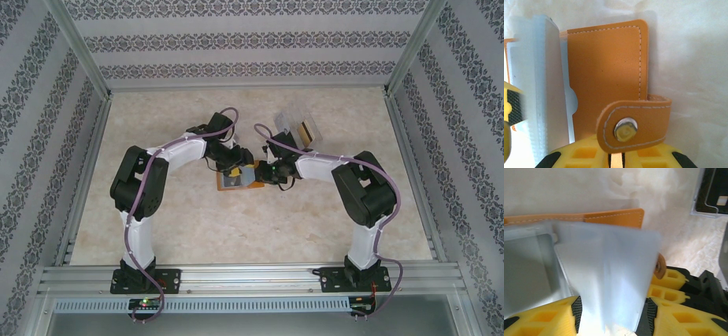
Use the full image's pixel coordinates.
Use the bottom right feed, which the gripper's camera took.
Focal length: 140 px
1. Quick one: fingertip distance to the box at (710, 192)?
0.178 metres
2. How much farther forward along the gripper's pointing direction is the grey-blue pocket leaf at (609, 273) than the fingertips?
0.012 metres
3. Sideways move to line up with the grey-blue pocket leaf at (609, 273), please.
left 0.004 metres
